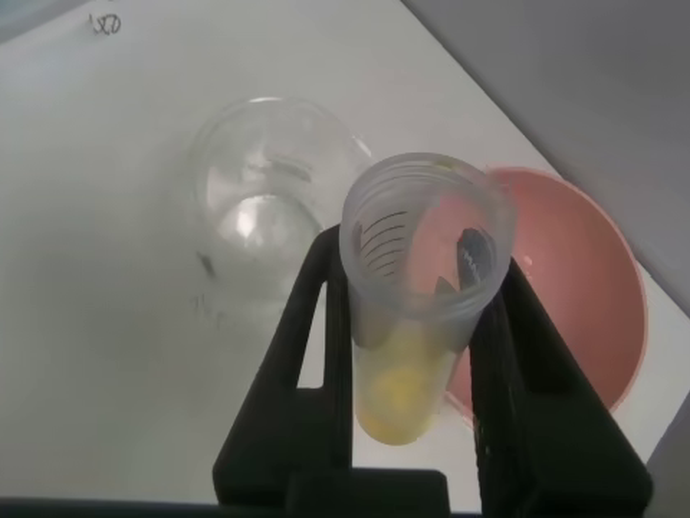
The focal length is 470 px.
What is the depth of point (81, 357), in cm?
25.3
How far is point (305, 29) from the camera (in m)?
0.343
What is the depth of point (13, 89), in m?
0.277
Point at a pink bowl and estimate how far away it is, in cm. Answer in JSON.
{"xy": [574, 256], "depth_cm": 30.5}
